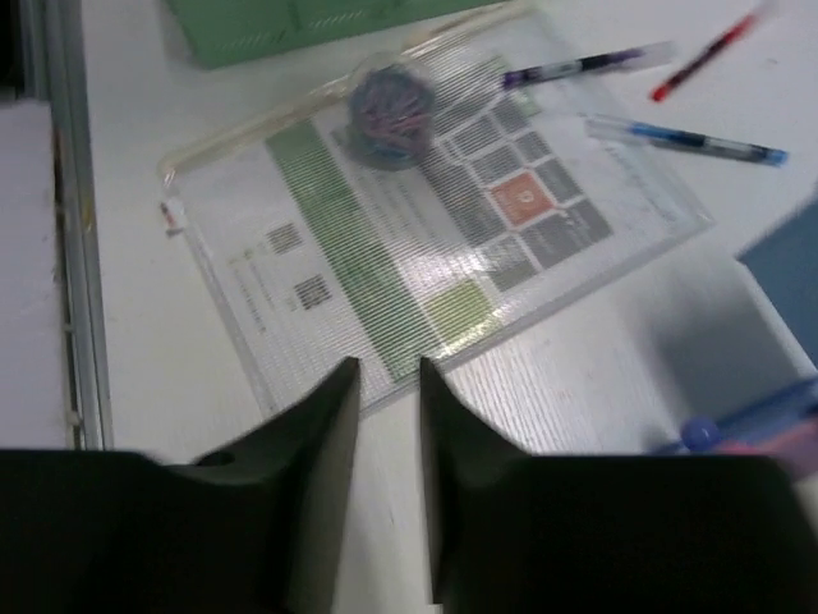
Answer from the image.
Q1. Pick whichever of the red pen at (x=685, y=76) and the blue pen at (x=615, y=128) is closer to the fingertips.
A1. blue pen

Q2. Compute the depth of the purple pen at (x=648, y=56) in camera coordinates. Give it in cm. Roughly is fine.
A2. 39

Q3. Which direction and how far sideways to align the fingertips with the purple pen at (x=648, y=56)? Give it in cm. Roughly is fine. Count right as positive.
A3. +19

